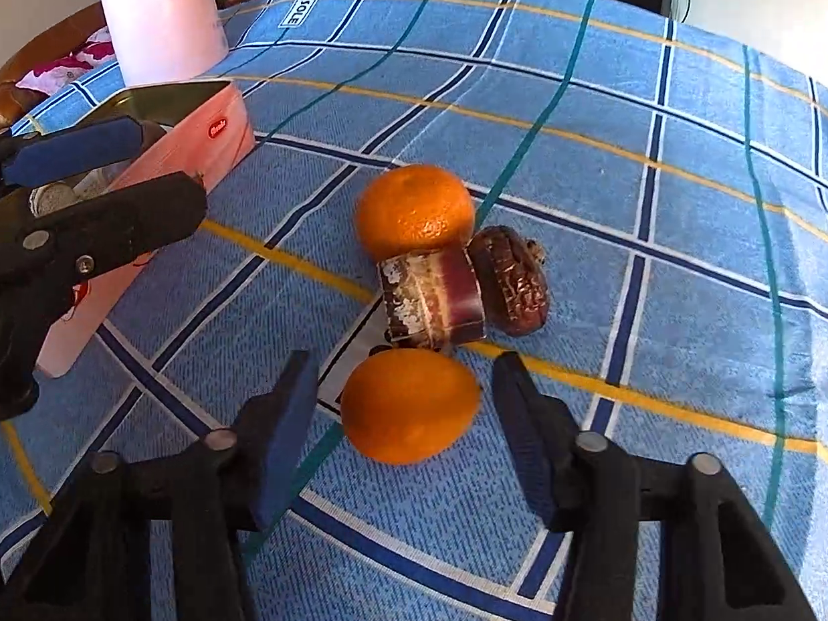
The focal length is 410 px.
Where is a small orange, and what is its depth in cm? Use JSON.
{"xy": [408, 414], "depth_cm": 10.2}
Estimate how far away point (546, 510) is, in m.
0.065
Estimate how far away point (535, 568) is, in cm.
8.8
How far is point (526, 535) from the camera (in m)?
0.096
